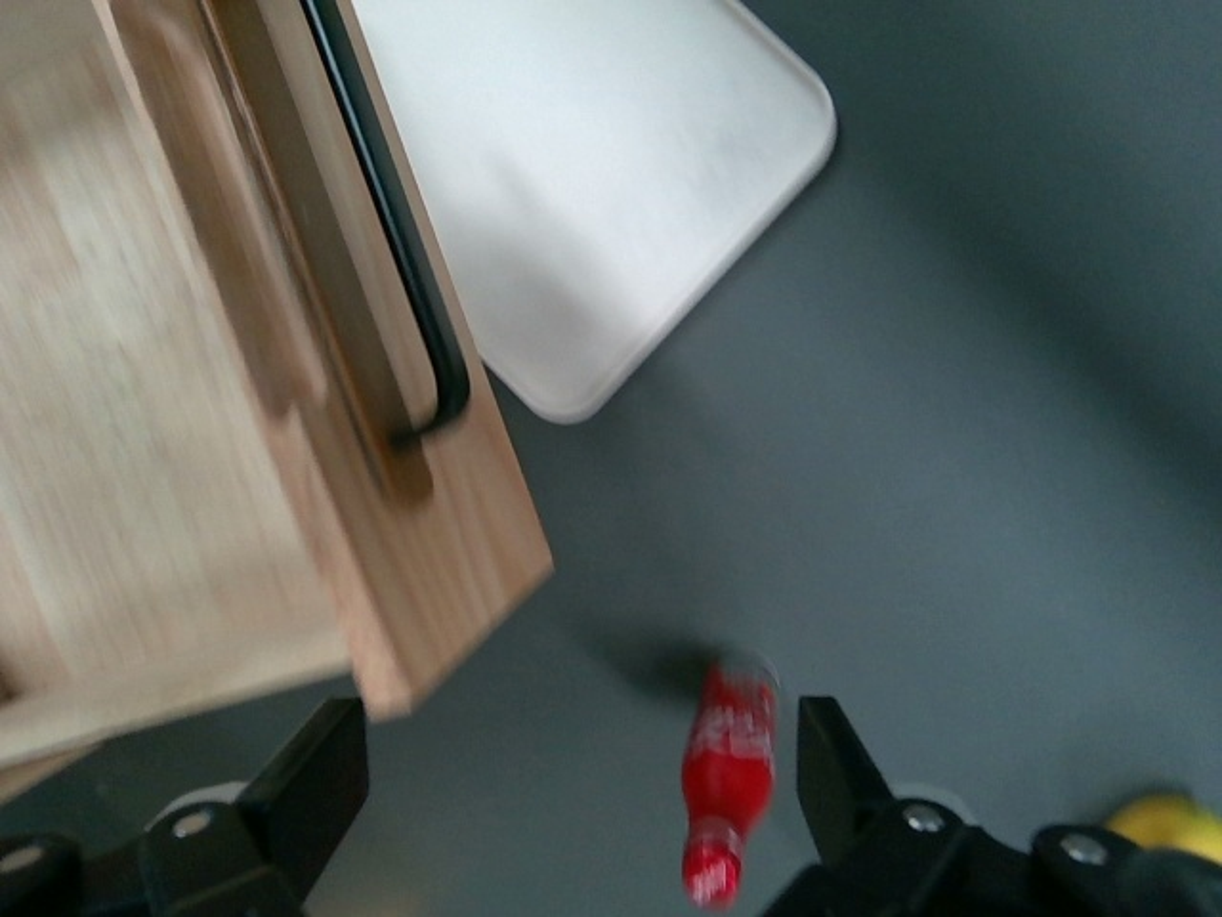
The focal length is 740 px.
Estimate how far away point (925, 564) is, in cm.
47.7
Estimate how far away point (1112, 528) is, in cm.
44.7
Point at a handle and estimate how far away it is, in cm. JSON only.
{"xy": [430, 325], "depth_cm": 18.3}
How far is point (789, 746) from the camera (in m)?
0.53
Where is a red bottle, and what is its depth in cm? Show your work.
Location: (728, 763)
Endpoints: (682, 782), (771, 785)
Size in the image = sqrt((771 - 682)^2 + (785 - 782)^2) = 89 px
Actual size: about 4.9 cm
Depth = focal length * actual size / size in the image = 740 * 4.9 / 89 = 40.7 cm
